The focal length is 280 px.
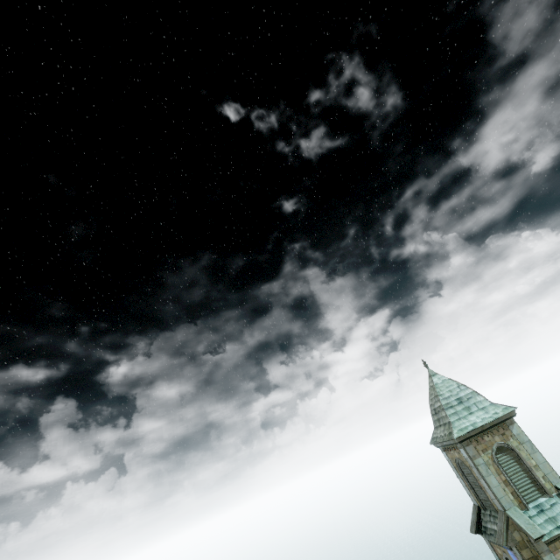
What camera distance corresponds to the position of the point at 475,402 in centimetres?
2388

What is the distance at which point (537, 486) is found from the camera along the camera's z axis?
790 inches

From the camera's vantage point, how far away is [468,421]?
22688 mm

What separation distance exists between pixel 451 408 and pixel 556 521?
8.20 metres

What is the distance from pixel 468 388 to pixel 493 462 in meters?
5.56

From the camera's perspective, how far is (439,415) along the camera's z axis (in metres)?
25.1

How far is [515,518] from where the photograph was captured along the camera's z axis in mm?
18891

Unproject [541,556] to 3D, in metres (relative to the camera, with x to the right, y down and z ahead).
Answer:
(16.35, 17.34, 17.53)

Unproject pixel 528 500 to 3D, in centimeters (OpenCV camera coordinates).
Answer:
(1749, 1552, 1967)

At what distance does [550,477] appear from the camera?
2017cm

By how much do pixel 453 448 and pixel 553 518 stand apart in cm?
625

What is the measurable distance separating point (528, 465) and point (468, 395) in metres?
5.54

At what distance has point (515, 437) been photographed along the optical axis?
21.7 metres

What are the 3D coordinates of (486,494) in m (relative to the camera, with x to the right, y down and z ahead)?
(15.56, 16.22, 21.14)

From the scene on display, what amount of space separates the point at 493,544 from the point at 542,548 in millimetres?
4702

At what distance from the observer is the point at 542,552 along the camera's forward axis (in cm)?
1764

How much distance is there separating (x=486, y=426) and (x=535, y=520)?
224 inches

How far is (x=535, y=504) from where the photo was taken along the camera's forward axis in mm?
19484
